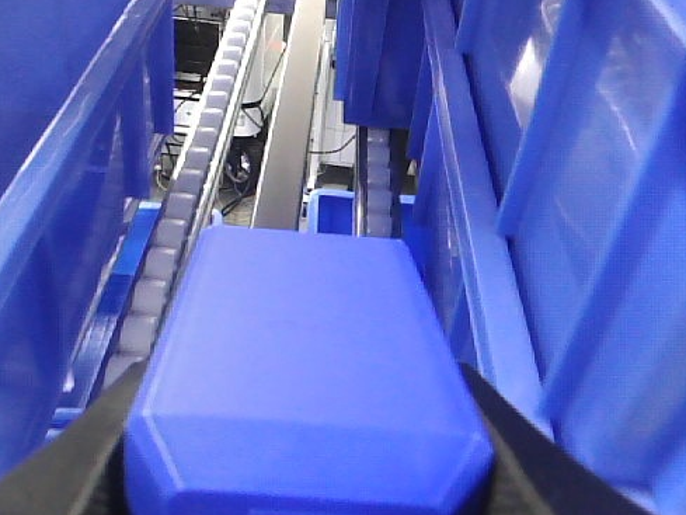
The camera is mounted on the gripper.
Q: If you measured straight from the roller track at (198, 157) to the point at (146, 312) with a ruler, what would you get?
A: ~7.5 inches
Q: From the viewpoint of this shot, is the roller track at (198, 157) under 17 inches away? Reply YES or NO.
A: NO.
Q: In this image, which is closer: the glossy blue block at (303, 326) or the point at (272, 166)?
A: Should be the glossy blue block at (303, 326).
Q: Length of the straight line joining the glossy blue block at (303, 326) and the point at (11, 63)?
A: Estimated: 24.1 inches.
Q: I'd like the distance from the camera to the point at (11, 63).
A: 24.2 inches, roughly.
